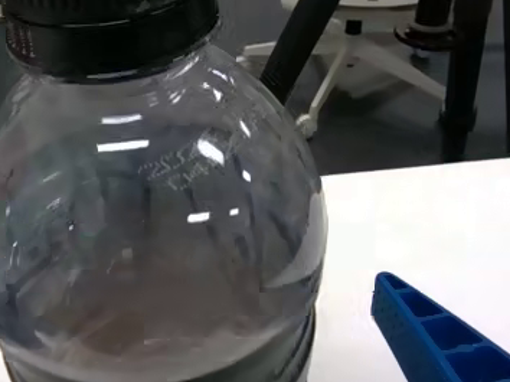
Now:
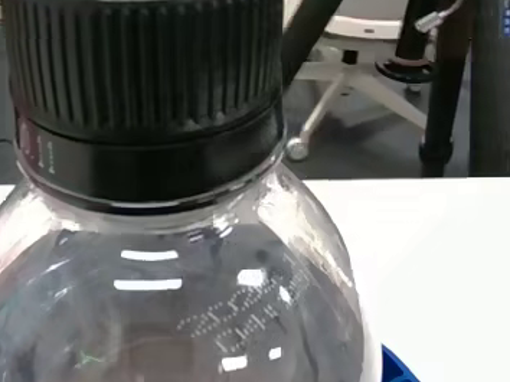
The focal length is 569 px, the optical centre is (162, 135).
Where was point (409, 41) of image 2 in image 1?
[430, 5]
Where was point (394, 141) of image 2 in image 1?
[404, 110]
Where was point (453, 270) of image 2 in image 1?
out of view
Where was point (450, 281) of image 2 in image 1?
out of view
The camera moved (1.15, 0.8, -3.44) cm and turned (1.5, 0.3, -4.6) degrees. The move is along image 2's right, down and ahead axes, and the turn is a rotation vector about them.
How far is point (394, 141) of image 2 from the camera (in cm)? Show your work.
Match in image 1: (404, 110)
Lens distortion: small
With the camera's turn undone = (404, 110) rotated by (-1.5, -0.3, 4.6) degrees = (401, 144)
Disparity in x = 401 − 394 = 7 px, too small to triangulate
Depth by eye ≈ 180.7 cm
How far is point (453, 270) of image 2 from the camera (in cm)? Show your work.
Match in image 1: out of view, so can't triangulate
Depth by eye ≈ 27.2 cm
